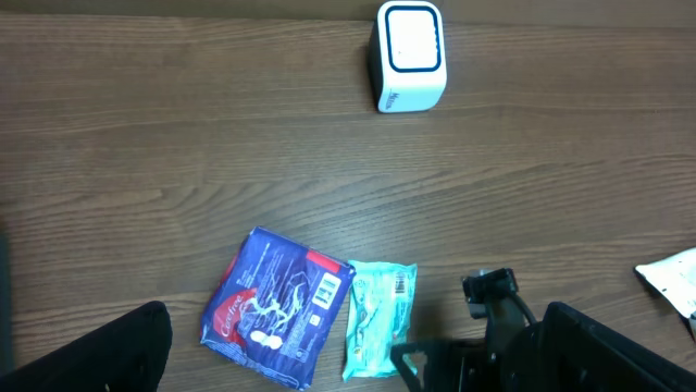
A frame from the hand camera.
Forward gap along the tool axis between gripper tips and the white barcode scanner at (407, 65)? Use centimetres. 40.7 centimetres.
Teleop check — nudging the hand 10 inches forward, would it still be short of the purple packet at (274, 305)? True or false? False.
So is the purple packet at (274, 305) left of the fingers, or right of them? Left.
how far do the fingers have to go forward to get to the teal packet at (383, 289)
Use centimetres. 24.3 centimetres.
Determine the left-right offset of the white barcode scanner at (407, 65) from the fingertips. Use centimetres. Right by 7.3 centimetres.
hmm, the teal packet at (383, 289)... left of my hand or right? Right.
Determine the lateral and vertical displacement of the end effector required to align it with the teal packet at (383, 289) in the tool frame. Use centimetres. Right by 3.8 centimetres, down by 19.8 centimetres.
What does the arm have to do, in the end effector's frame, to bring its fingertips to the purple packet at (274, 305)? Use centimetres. Left by 7.3 centimetres, down by 17.2 centimetres, forward by 19.0 centimetres.
